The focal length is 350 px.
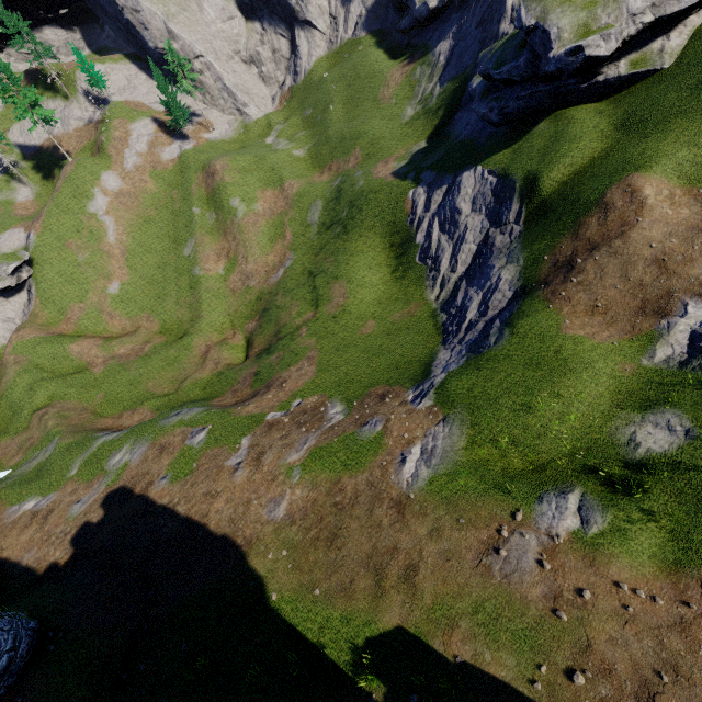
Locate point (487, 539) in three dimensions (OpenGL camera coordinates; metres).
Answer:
(5.59, -7.70, -14.36)

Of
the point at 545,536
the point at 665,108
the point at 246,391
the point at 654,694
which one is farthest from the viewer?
the point at 246,391

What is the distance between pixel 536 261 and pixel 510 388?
34.4 ft

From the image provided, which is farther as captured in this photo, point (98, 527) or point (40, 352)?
point (40, 352)

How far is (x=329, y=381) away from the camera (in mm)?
28578

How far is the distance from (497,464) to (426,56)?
53.5 metres

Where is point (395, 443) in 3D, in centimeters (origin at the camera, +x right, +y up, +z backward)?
(251, -524, -1983)

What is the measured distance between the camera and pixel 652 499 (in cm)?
1330

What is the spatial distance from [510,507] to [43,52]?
8683 centimetres

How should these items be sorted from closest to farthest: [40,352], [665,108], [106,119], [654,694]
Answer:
[654,694]
[665,108]
[40,352]
[106,119]

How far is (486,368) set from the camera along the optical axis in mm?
20375

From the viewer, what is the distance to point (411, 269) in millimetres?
34531

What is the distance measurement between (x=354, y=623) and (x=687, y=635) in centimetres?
1083

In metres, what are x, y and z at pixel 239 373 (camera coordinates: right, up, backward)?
(-11.53, -2.33, -36.34)

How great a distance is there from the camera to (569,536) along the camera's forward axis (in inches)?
521

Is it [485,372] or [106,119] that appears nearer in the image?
[485,372]

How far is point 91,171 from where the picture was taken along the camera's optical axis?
52.8 meters

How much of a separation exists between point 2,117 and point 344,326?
242ft

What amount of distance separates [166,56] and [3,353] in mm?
47095

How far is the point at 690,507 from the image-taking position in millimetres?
12617

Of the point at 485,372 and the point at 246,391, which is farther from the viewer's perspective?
the point at 246,391

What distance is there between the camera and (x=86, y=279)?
1896 inches

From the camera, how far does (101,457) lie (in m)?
27.5
